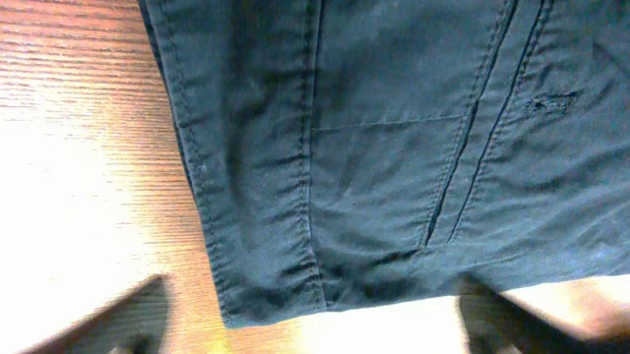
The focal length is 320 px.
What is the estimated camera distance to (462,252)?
0.171 m

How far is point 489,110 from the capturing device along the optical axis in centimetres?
12.2

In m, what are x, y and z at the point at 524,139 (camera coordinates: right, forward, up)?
(0.087, 0.133, 0.016)

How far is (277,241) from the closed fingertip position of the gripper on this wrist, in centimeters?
4.4

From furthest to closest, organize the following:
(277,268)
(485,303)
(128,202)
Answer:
(277,268)
(128,202)
(485,303)

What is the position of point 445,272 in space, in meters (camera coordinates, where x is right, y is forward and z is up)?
(0.074, 0.182, -0.054)

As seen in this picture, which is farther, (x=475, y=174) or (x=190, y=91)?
(x=475, y=174)

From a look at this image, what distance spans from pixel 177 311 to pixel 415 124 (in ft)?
0.502

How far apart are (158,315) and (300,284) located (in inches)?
3.31

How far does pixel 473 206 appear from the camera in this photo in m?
0.147

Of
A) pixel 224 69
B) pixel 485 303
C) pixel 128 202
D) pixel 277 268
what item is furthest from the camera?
pixel 277 268

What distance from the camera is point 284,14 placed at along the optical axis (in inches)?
3.60

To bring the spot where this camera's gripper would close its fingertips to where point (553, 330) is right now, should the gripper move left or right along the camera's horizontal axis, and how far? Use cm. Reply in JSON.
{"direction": "right", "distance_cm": 4.6}

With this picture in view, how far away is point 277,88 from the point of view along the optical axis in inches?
4.01

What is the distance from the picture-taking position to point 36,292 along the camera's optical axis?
5.67 inches

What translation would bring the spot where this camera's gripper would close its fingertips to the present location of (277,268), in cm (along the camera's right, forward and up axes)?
(-1.7, 5.2, -0.8)

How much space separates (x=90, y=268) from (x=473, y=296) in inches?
6.08

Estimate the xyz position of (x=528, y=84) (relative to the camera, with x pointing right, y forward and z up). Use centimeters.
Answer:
(7.9, 11.7, 3.5)

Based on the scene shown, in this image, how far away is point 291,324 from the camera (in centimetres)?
19.8

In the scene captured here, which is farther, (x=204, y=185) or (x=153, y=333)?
(x=204, y=185)

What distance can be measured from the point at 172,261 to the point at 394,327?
0.161 meters

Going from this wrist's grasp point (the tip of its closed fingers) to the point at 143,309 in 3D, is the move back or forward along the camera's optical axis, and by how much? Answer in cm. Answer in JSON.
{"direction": "back", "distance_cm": 1.9}

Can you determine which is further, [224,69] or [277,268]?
[277,268]

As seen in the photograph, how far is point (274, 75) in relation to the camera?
0.326ft

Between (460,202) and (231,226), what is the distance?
0.102m

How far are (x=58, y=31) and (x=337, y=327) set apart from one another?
206 mm

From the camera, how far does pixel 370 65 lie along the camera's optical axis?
0.104 meters
